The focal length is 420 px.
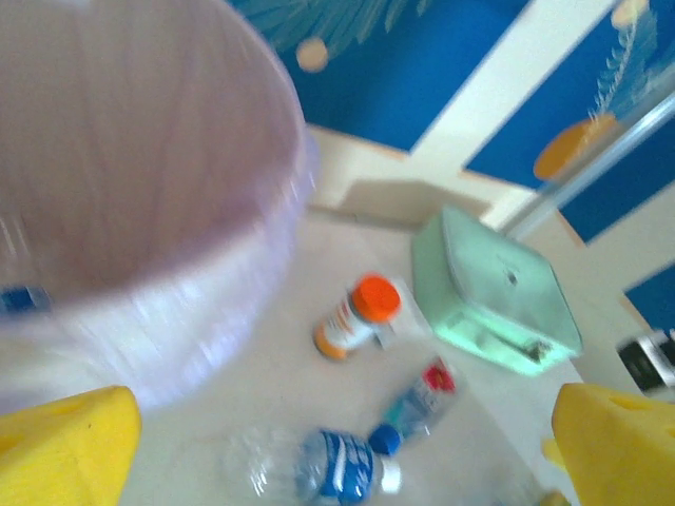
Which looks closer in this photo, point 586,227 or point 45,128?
point 45,128

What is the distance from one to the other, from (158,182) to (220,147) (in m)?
0.074

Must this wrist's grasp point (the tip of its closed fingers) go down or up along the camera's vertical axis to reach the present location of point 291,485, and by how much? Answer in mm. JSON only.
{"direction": "down", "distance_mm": 178}

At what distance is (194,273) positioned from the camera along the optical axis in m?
0.107

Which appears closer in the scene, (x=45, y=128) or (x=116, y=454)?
(x=116, y=454)

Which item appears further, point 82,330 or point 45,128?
point 45,128

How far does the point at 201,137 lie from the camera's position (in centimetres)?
25.4

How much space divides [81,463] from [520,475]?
583 mm

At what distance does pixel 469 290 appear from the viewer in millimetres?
568

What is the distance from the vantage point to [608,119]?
743 millimetres

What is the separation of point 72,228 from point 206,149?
17.0 centimetres

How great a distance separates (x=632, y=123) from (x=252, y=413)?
80.4cm

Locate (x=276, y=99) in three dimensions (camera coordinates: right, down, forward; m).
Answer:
(-0.030, -0.074, 0.201)

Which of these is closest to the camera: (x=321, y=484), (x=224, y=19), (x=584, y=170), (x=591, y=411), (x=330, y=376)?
(x=591, y=411)

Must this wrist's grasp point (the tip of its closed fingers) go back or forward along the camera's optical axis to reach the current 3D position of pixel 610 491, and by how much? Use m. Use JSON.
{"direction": "back", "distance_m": 0.018}

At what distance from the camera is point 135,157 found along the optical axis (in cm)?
28.8

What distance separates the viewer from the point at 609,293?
77.8 centimetres

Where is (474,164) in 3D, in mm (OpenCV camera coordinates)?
(239, -154, 728)

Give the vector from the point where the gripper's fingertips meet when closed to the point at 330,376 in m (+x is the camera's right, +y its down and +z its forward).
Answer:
(-0.010, 0.107, 0.380)

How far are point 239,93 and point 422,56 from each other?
0.369m

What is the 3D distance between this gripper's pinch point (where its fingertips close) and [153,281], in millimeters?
54

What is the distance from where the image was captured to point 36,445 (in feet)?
0.219

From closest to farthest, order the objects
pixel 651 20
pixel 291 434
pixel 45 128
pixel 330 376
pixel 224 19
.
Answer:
pixel 224 19
pixel 45 128
pixel 291 434
pixel 330 376
pixel 651 20

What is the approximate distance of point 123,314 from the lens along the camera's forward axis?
9.2cm

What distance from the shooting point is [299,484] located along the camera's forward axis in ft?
1.196

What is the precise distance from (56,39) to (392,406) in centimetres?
44.9

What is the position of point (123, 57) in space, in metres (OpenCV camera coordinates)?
(-0.132, -0.120, 0.253)
